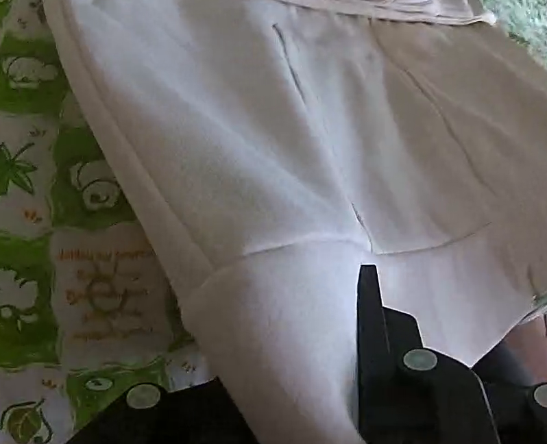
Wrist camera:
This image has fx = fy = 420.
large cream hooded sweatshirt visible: yes
